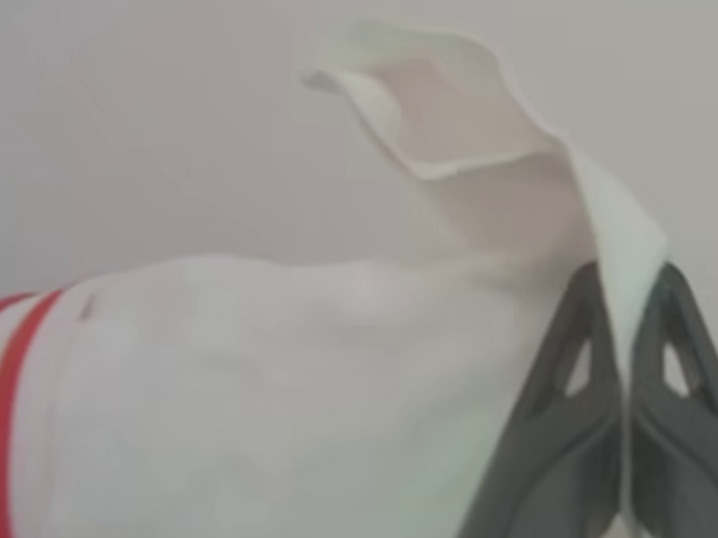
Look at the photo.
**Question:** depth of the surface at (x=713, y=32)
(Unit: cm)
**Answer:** 37.0 cm

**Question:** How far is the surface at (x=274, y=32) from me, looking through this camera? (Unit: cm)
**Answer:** 39.4 cm

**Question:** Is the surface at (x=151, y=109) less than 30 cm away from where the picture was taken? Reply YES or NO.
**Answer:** NO

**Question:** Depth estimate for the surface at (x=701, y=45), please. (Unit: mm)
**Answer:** 372 mm

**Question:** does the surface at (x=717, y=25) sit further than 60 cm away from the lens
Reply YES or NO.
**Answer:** NO

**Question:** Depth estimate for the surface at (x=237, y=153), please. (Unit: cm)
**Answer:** 39.8 cm

